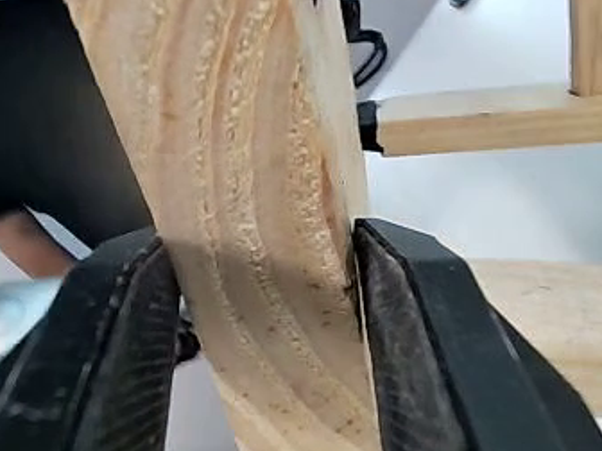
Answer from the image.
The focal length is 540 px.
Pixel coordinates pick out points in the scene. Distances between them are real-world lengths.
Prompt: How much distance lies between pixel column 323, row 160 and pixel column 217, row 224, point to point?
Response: It comes to 2.1 centimeters.

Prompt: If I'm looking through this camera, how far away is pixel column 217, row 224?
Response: The camera is 9.0 centimeters from pixel column 217, row 224.

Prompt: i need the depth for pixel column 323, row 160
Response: Close to 8.3 centimeters.

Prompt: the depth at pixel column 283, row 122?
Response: It's roughly 8.1 centimeters from the lens.

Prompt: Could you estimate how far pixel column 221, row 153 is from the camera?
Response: The camera is 8.4 centimeters from pixel column 221, row 153.

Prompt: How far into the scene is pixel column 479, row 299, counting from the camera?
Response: That's 7.1 centimeters.

